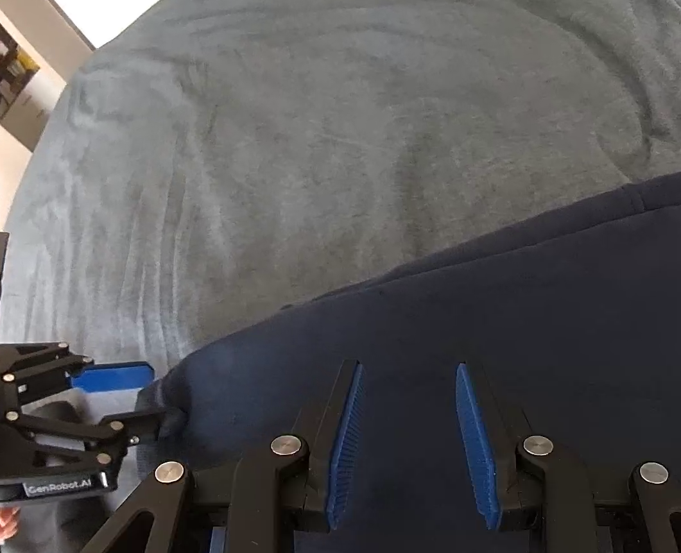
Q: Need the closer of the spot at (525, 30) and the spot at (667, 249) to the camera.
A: That's the spot at (667, 249).
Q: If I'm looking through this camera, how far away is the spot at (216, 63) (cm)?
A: Around 45 cm.
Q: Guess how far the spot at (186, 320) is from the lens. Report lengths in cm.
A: Roughly 27 cm.
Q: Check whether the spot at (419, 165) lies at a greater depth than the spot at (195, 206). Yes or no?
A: no
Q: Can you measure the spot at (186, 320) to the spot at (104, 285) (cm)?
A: Around 14 cm.
